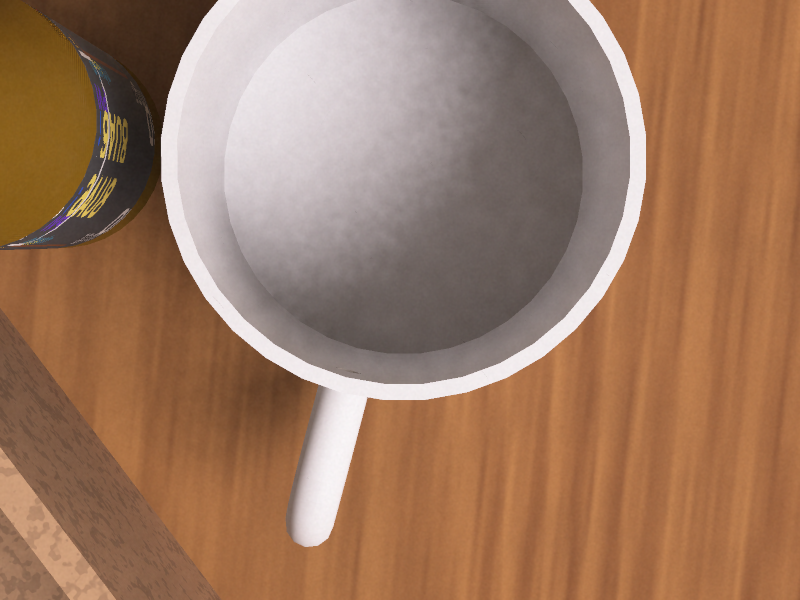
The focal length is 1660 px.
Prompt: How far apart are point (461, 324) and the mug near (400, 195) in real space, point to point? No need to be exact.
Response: Around 3 cm

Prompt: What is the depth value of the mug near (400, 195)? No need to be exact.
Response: Around 39 cm

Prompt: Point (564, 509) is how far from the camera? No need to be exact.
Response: Around 40 cm

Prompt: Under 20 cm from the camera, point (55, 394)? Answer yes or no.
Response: No

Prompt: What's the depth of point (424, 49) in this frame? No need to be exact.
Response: Around 39 cm

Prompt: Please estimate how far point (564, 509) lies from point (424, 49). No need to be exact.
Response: Around 11 cm

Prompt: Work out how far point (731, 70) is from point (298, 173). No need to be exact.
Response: Around 11 cm

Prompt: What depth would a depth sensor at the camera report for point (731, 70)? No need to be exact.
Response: Around 39 cm

